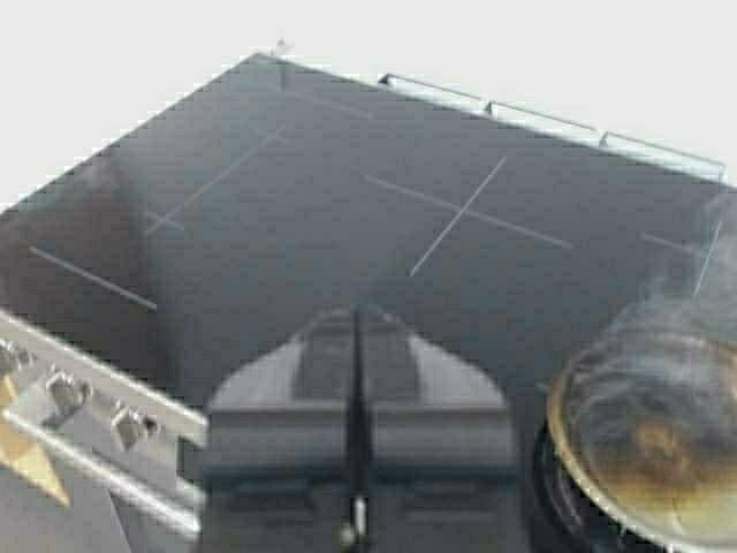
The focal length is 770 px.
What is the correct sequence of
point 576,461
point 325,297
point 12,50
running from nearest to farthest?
point 576,461, point 325,297, point 12,50

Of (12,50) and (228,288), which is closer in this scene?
(228,288)

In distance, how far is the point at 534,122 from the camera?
2.845 feet

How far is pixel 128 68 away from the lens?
1.00m

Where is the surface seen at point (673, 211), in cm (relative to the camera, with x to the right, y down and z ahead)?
(29.7, -8.6, 75.3)

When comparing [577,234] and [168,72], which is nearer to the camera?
[577,234]

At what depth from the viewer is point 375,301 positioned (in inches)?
26.11

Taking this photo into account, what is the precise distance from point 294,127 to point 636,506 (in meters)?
0.54

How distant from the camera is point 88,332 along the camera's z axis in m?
0.63

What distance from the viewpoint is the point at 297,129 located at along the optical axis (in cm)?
84.6

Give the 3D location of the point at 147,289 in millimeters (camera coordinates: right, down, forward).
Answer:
(-193, -8, 662)

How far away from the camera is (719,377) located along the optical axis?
0.58m

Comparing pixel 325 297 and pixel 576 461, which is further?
pixel 325 297

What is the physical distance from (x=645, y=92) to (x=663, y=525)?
1.641 ft

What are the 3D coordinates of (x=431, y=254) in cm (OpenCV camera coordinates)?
(5.5, -4.1, 69.7)

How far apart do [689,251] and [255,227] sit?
0.40m

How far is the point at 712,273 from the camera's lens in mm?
688

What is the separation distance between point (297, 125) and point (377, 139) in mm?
92

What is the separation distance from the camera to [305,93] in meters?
0.90

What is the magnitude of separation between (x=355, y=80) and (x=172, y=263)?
1.216 ft

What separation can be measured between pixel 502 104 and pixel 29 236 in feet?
1.74

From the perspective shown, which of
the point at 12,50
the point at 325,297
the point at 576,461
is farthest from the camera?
the point at 12,50

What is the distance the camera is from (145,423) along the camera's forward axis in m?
0.65
